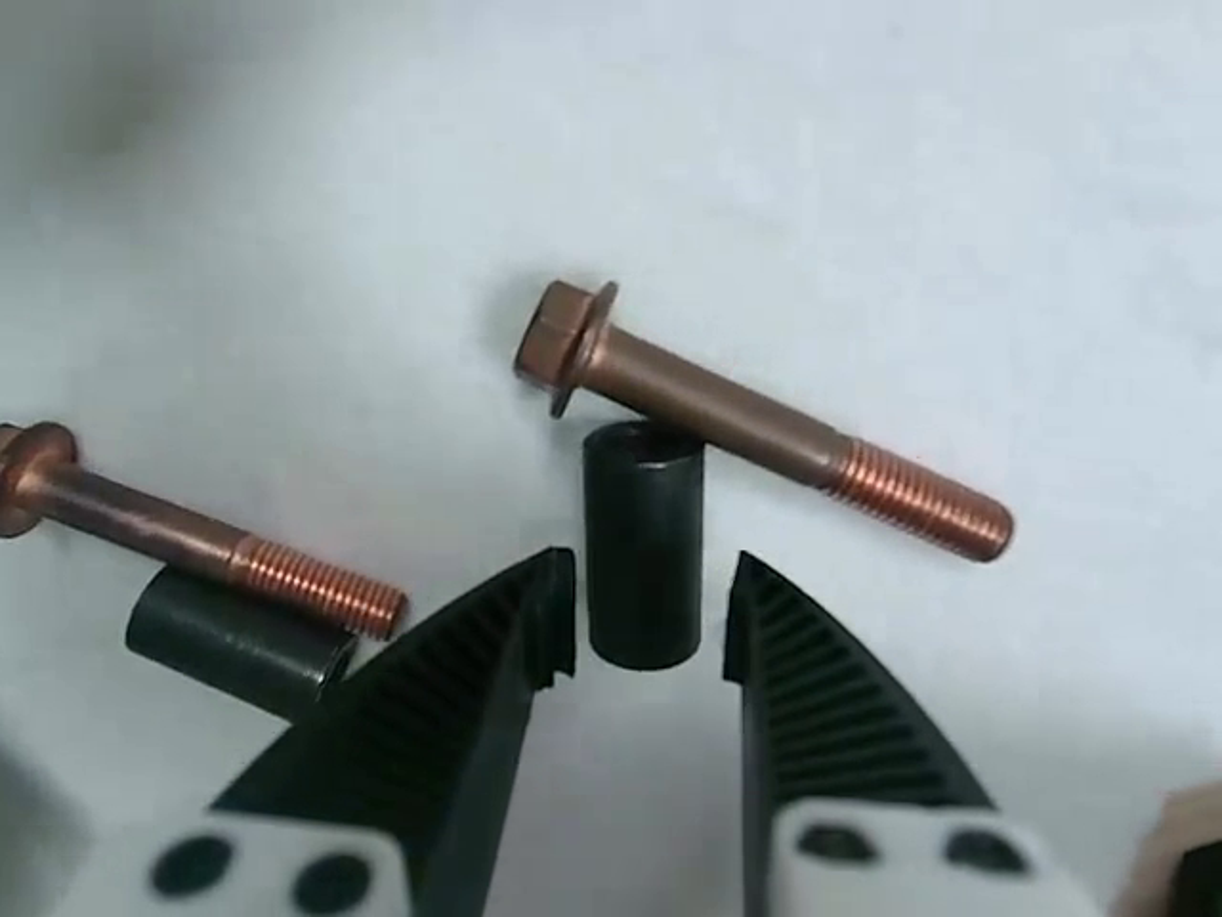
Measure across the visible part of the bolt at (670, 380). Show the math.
True span ≈ 6.1 cm
Edges: (526, 331), (929, 468)
Span in pixels = √((929 - 526)² + (468 - 331)²) = 426 px
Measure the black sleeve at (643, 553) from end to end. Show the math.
True span ≈ 3.8 cm
Edges: (643, 421), (643, 669)
Span in pixels = 669 - 421 = 248 px
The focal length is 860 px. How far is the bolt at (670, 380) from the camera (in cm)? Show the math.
Distance from the camera = focal length × true span / span in pixels = 860 × 6.1 / 426 = 12.3 cm
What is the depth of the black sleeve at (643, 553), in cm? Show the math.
Distance from the camera = focal length × true span / span in pixels = 860 × 3.8 / 248 = 13.2 cm
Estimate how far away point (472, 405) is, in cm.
13.3
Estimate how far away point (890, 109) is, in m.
0.110
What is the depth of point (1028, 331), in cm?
11.7
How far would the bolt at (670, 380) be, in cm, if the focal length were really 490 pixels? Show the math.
Distance from the camera = focal length × true span / span in pixels = 490 × 6.1 / 426 = 7.0 cm
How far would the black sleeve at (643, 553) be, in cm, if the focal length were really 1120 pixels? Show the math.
Distance from the camera = focal length × true span / span in pixels = 1120 × 3.8 / 248 = 17.2 cm
